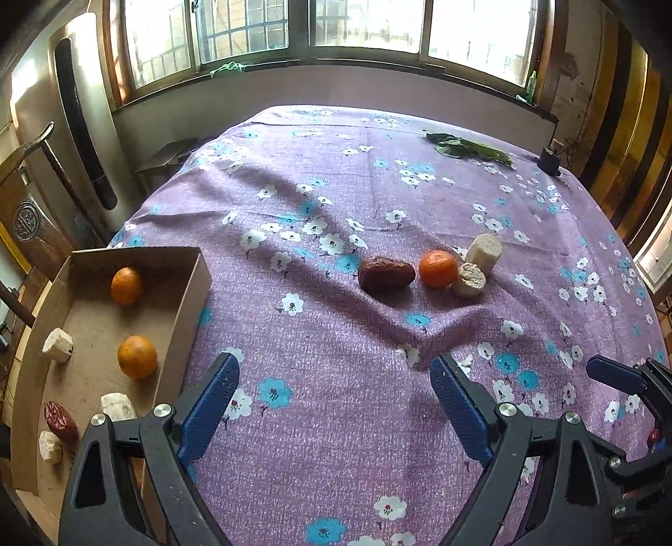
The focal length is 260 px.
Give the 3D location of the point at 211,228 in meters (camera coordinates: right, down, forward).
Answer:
(-0.138, -0.061, 0.261)

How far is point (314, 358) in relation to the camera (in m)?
0.182

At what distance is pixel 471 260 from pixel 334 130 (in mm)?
388

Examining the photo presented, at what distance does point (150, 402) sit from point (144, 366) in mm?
29

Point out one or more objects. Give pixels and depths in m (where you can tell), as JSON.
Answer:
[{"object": "cardboard box", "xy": [190, 302], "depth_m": 0.169}, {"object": "brown date", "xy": [387, 274], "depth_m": 0.202}, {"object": "red date", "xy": [61, 421]}]

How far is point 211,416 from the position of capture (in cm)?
7.8

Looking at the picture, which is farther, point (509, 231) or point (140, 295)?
point (509, 231)

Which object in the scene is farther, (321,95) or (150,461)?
(321,95)

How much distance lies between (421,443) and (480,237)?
0.189 m

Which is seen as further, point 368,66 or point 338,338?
point 368,66

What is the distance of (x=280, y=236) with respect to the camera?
0.813 ft

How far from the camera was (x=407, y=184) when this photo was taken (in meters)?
0.326

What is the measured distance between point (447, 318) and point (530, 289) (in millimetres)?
122

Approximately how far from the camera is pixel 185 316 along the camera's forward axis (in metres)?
0.161

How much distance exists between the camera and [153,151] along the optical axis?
4.175 ft

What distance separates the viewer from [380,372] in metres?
0.172

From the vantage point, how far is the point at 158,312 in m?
0.187

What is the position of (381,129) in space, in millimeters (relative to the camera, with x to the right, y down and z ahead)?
(95, -321, 466)
